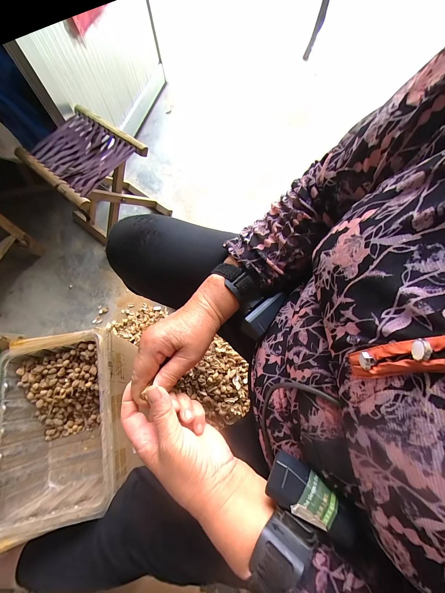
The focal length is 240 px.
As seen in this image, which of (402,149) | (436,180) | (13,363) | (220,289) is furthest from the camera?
(13,363)

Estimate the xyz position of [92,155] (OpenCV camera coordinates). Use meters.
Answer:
(-0.407, -0.440, 0.743)

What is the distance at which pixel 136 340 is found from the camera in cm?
75.3

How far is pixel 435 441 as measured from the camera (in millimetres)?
110

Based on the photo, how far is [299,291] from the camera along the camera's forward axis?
1.023 feet

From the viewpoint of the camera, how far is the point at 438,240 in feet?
0.43

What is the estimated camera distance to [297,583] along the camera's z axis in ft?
0.55

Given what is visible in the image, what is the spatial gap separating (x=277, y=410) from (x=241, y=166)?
787 mm

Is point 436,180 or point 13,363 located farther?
point 13,363

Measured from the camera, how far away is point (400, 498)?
0.12 m

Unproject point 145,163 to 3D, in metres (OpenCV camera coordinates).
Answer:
(-0.364, -0.625, 1.116)

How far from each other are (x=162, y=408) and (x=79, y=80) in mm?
1113

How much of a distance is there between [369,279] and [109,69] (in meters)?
1.27

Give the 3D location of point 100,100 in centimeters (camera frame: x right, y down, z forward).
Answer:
(-47.4, -76.5, 92.5)

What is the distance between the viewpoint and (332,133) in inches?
22.84

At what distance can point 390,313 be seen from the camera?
0.464 ft

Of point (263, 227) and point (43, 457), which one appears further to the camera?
point (43, 457)

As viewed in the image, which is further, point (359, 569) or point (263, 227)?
point (263, 227)

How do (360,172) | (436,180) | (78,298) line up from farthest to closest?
(78,298) → (360,172) → (436,180)

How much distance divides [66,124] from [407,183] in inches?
39.82

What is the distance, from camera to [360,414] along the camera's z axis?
0.15 m

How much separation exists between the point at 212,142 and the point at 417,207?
0.70m

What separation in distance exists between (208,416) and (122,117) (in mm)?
1247
